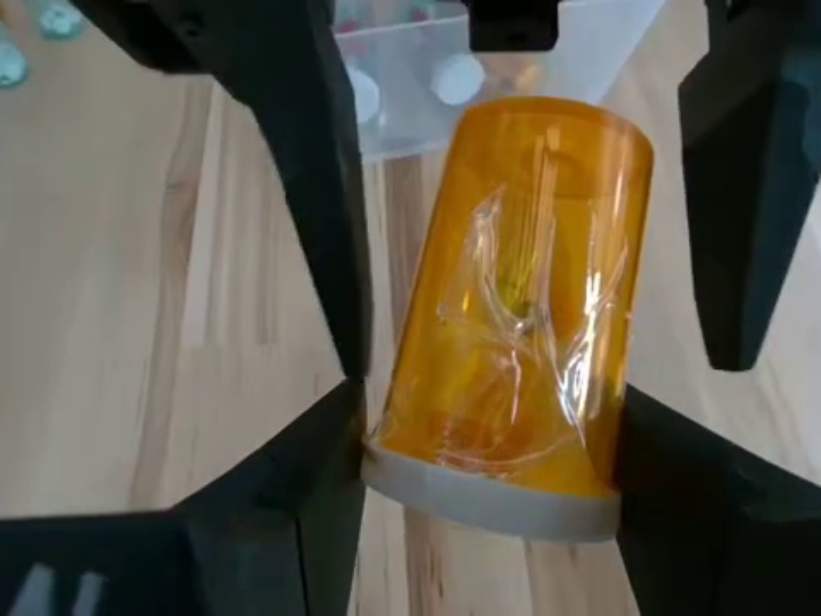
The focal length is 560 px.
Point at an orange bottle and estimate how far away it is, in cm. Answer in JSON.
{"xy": [493, 438], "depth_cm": 8.1}
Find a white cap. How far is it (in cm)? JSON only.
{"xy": [459, 76], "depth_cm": 23.7}
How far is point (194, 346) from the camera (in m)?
0.226
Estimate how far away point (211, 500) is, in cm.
6.1
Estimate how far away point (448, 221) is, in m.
0.095
